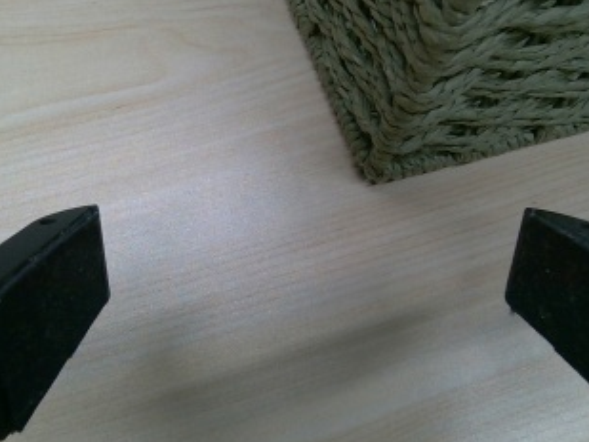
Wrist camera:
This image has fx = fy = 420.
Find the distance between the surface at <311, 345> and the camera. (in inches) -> 4.5 in
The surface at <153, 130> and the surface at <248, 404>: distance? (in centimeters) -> 9.2 cm
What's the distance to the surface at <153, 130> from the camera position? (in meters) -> 0.138 m
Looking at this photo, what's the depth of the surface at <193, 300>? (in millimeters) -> 118 mm
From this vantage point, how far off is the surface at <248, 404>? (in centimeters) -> 10.8 cm
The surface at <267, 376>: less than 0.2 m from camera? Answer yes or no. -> yes
